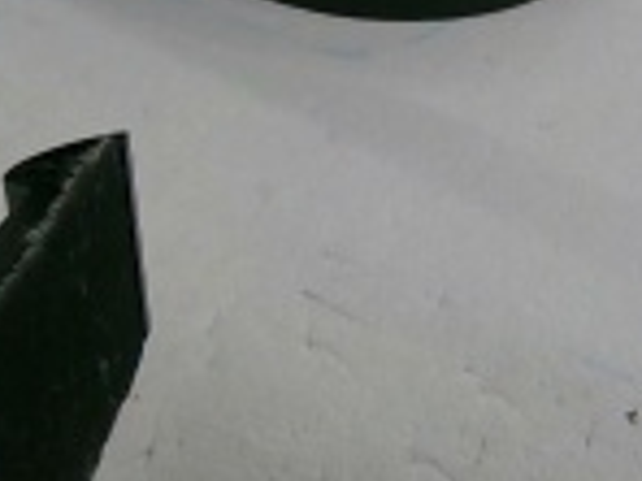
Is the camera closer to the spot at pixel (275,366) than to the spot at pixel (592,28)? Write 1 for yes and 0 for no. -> 1
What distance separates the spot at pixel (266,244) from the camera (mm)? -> Approximately 190 mm
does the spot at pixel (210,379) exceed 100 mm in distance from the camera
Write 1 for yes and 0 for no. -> 1
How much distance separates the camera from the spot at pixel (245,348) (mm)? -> Approximately 175 mm
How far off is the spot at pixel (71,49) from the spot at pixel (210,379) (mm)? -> Approximately 95 mm
